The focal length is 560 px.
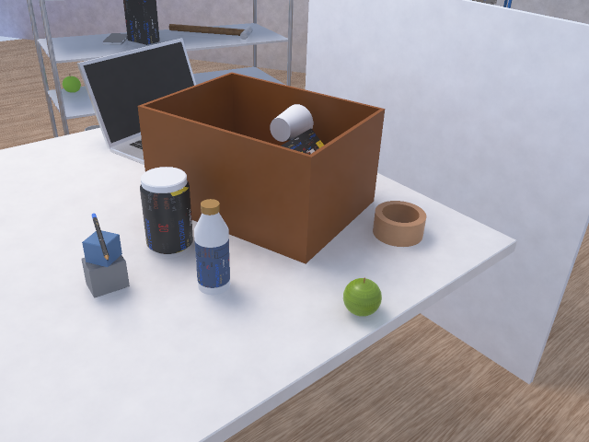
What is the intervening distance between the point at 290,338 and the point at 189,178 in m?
0.419

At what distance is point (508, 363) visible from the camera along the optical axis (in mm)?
1724

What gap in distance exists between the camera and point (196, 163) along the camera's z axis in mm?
1103

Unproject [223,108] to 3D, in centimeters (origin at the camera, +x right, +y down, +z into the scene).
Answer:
(-16.9, -26.8, 134.6)

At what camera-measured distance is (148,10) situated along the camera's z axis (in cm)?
196.9

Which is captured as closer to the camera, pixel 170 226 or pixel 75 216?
pixel 170 226

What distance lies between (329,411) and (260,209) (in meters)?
0.781

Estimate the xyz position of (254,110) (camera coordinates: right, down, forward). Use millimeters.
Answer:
(-95, -262, 1346)

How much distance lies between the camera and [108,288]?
37.91 inches

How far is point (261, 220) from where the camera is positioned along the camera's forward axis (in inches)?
42.27

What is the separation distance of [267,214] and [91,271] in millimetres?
322

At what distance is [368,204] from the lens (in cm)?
125.7

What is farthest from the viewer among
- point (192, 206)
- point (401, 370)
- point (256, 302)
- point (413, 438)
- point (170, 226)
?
point (401, 370)

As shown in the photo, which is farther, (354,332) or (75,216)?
(75,216)

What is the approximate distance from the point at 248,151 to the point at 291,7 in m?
1.279

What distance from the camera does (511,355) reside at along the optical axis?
5.600 feet

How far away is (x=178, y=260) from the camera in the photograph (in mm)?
1059

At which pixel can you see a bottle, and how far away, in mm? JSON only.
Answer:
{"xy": [212, 250], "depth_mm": 926}

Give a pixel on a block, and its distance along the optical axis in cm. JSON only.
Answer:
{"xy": [96, 250], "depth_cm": 92.5}
